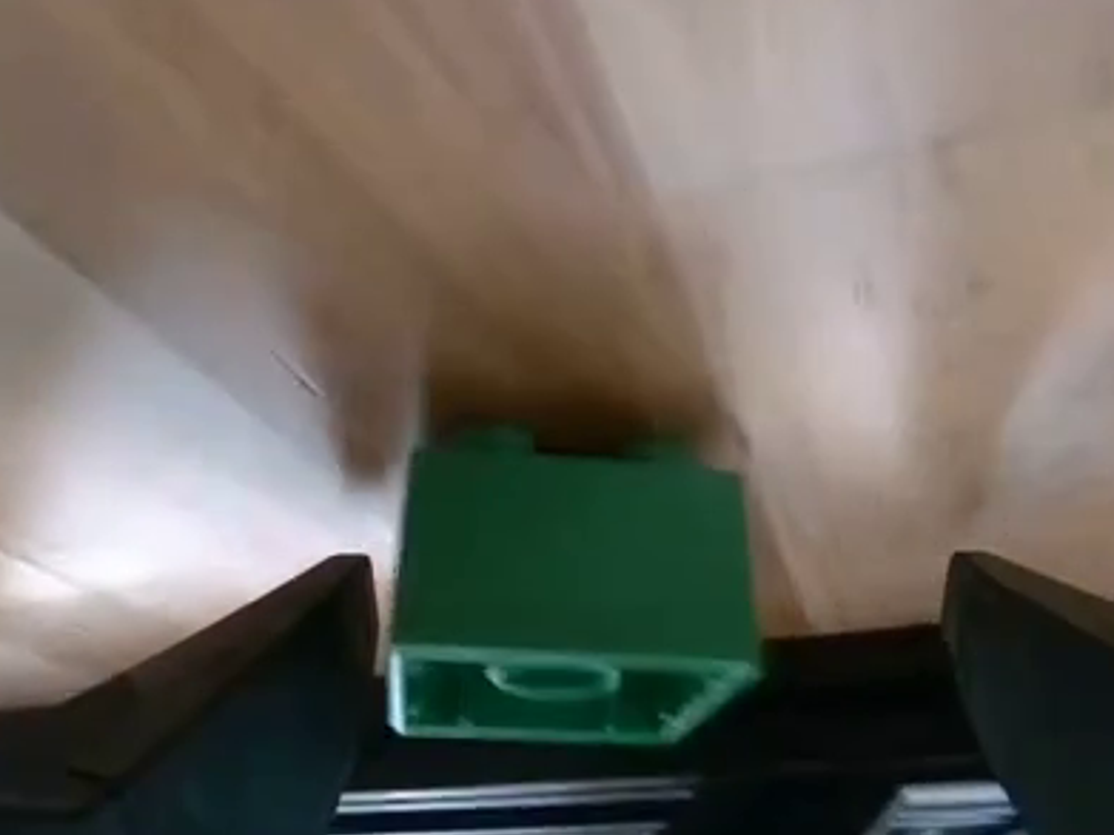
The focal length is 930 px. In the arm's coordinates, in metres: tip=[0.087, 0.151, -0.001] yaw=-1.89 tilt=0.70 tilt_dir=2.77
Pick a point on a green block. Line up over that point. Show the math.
Green block: at (576, 616)
Where the gripper would land: (672, 592)
Gap right in the image ≈ -0.011 m
Gap up in the image ≈ 0.024 m (measured in the arm's xy plane; from this camera angle, the point appears below the landing spot)
Image right, in the arm's axes = (cos(yaw), sin(yaw)) = (cos(-1.89), sin(-1.89)) = (-0.314, -0.949)
Image up, in the arm's axes = (-sin(yaw), cos(yaw)) = (0.949, -0.314)
Move = gap right × image right + gap up × image up = -0.011 × (-0.314, -0.949) + 0.024 × (0.949, -0.314) = (0.026, 0.003) m
Goal = tip + move = (0.087, 0.151) + (0.026, 0.003) = (0.113, 0.154) m
Distance to move = √(0.026² + 0.003²) = 0.026 m
Lined up before moving (within 0.02 m)? 0.026 ≥ 0.02, so no
